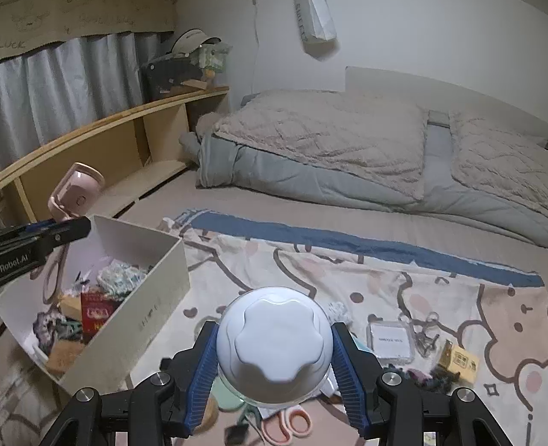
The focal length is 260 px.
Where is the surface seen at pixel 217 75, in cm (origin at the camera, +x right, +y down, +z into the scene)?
(-23.1, -63.4, 98.7)

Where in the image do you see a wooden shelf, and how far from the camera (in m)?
[102, 138], 0.776 m

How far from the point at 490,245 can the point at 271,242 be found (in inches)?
20.76

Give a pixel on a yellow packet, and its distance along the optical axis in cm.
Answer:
[462,363], 24.0 cm

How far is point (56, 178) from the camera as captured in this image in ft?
2.072

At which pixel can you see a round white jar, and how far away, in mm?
[274,352], 83 mm

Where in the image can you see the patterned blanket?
(487,395)

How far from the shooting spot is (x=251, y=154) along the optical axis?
729mm

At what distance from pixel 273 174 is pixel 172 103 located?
1.432 feet

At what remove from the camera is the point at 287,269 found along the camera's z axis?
45.6 centimetres

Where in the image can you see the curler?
(77,189)

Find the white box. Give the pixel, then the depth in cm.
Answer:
(145, 309), 31.8 cm

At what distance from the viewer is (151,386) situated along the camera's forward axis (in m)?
0.064

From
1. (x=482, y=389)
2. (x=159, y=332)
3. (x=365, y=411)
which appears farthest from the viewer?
(x=159, y=332)

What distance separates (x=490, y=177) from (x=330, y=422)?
71.1 cm

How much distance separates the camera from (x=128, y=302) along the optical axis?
0.280 meters

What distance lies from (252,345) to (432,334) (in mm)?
341

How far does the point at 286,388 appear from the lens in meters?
0.083

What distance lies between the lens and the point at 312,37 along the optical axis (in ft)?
2.495

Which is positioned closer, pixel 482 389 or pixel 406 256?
pixel 482 389

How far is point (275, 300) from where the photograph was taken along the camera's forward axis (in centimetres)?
10.2

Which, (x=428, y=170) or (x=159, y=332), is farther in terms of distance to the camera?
(x=428, y=170)

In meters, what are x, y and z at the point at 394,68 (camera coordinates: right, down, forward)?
(0.433, -0.586, 0.791)
